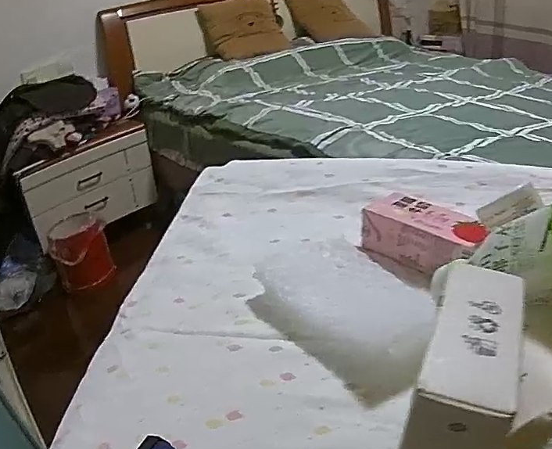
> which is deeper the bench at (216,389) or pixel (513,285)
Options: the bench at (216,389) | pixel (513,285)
the bench at (216,389)
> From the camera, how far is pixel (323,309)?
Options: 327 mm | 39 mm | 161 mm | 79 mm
327 mm
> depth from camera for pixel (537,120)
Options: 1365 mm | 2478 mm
1365 mm
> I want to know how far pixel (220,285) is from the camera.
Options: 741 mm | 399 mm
399 mm
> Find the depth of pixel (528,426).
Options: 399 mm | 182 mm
182 mm
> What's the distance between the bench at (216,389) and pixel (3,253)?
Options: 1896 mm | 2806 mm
1896 mm
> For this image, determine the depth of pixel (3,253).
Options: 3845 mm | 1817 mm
1817 mm
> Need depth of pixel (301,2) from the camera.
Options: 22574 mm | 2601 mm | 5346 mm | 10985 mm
2601 mm
